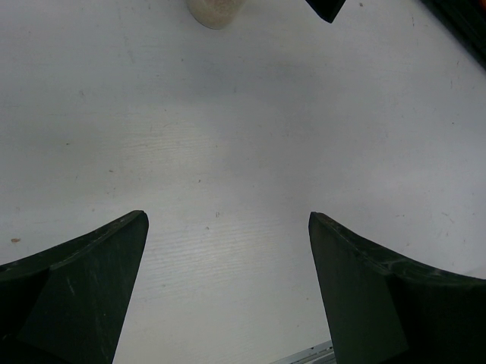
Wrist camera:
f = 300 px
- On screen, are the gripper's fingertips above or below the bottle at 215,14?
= below
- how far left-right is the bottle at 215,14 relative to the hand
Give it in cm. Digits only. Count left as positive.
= +2.0
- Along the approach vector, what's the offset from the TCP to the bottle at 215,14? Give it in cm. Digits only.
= 26.3
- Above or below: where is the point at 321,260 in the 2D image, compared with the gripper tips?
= below
